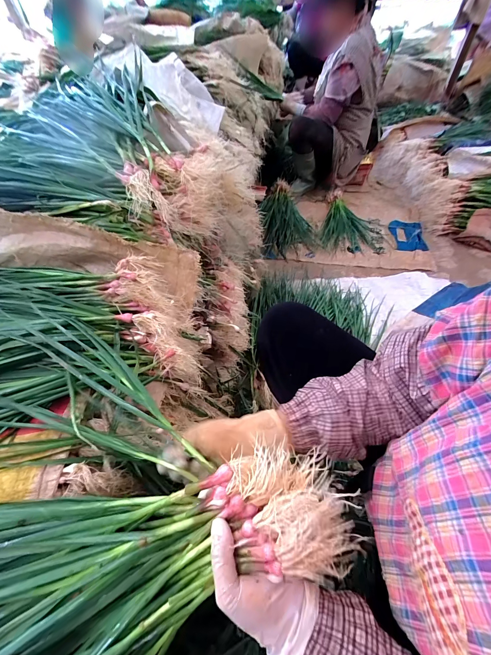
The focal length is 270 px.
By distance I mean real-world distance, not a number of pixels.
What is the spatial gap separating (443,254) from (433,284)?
23.2 cm

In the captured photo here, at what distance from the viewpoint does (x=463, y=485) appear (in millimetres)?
225

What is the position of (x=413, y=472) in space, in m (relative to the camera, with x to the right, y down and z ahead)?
(0.175, 0.151, 0.281)

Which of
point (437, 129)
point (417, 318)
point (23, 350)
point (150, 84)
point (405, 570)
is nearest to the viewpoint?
point (405, 570)

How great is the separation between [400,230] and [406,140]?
0.80 meters

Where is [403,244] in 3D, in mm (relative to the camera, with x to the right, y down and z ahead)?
(772, -406, 1318)

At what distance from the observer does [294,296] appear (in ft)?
3.62

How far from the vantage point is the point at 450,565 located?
0.22 metres

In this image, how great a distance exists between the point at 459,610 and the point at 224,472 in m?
0.21

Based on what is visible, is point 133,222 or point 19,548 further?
point 133,222

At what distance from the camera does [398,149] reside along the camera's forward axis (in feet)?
5.61

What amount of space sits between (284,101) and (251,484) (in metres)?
1.78

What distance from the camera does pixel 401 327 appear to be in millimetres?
1015

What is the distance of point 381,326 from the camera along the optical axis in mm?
1041

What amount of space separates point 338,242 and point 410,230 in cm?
36.8

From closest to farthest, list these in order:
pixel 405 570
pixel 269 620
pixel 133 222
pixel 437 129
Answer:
pixel 269 620 < pixel 405 570 < pixel 133 222 < pixel 437 129

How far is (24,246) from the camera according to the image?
0.50 meters

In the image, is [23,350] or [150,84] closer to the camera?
[23,350]

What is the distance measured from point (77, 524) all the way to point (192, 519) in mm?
125

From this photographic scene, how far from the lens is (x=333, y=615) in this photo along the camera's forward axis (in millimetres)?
252

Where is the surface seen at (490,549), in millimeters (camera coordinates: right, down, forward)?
(180, 163, 199)

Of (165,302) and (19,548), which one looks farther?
(165,302)

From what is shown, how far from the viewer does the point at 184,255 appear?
0.52 m
